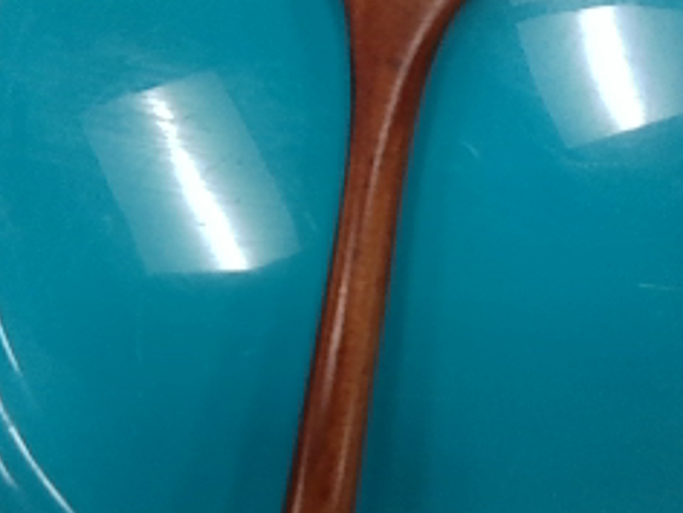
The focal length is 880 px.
- Where along the depth axis is the spot at (10, 372), counting from the camera?
- The spot at (10, 372) lies at roughly 134 millimetres from the camera.
- how far between the spoon near (377, 253) and the plate near (102, 253)
- The direct distance between the spoon near (377, 253) and the plate near (102, 253) works out to 43 millimetres.
- what is distance between the spot at (18, 207) and the spot at (256, 111)
- In the real scene, the spot at (18, 207) and the spot at (256, 111) are separated by 39 millimetres, point to point.
- Please report the distance between the lens and the spot at (256, 111).
- The distance from the camera to the spot at (256, 111) is 133 millimetres.
- how far between the spot at (27, 470) and the spot at (183, 447)
- From the spot at (27, 470) to the spot at (183, 447) it is 24 millimetres.
- How far is the plate near (102, 253) from me, looking through this camera?
- Relative to the camera, the plate near (102, 253) sits at a depth of 134 millimetres.
- How far does the camera sit from the spot at (27, 470)?
- The range from the camera to the spot at (27, 470) is 133 millimetres.
